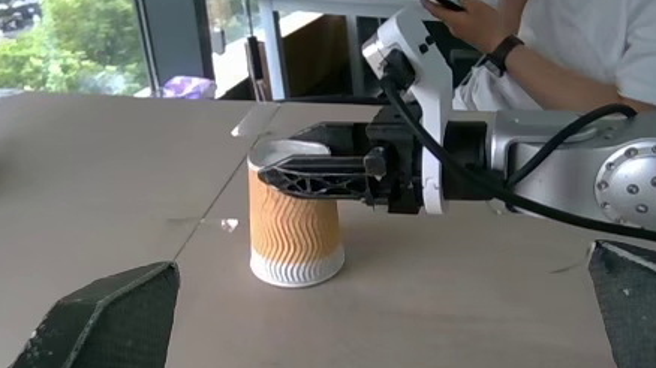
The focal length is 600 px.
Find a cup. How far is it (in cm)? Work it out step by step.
Pixel: (294, 234)
Edge pixels: (250, 214), (337, 212)
Apparent size = sqrt((337 - 250)^2 + (214 - 212)^2) = 87 px
Real size ≈ 5.8 cm
Depth = focal length * real size / apparent size = 600 * 5.8 / 87 = 40.0 cm
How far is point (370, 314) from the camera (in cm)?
38.7
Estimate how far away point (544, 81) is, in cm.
81.2
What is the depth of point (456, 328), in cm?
37.6
